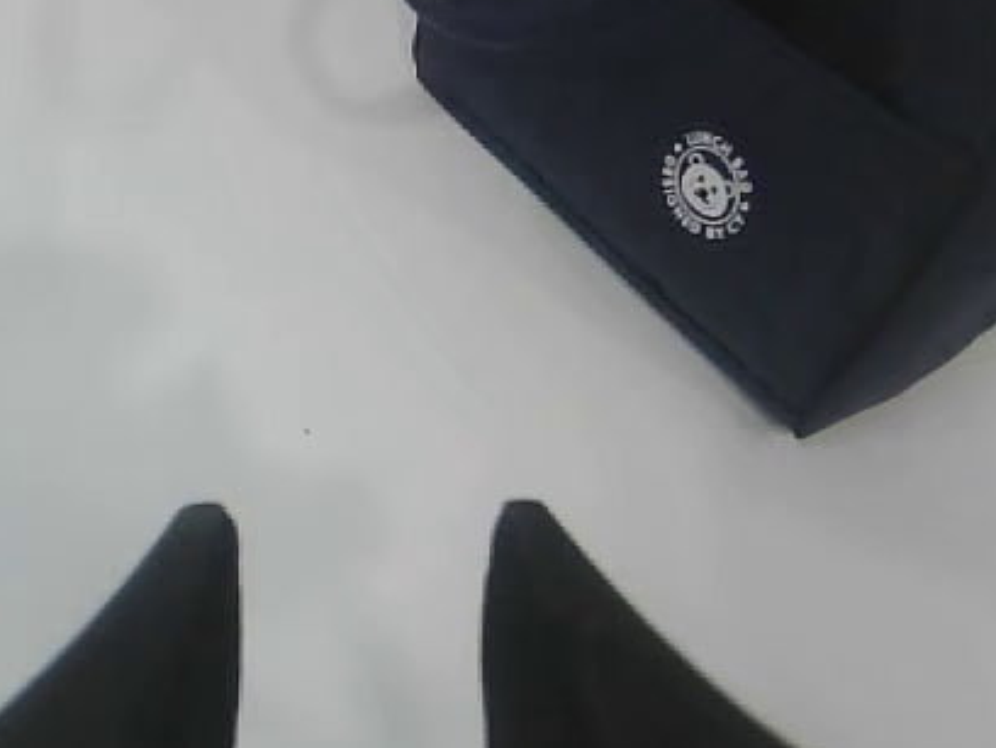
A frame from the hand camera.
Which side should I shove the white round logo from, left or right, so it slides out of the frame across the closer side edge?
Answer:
left
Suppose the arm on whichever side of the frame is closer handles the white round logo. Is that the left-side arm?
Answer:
no
